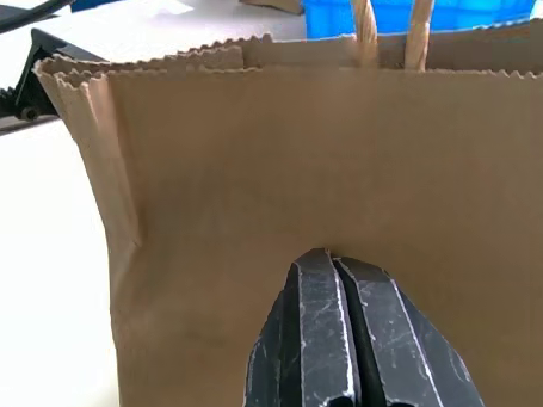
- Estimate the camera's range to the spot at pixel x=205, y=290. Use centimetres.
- 11.4 centimetres.
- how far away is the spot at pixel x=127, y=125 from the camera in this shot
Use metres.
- About 0.107 metres.
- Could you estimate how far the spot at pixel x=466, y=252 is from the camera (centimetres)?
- Depth: 9.3 centimetres.
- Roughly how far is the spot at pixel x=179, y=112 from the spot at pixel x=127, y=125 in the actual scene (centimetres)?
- Roughly 1.3 centimetres in a straight line.
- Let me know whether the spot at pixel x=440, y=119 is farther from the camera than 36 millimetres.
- yes
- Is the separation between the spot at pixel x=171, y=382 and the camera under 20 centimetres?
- yes
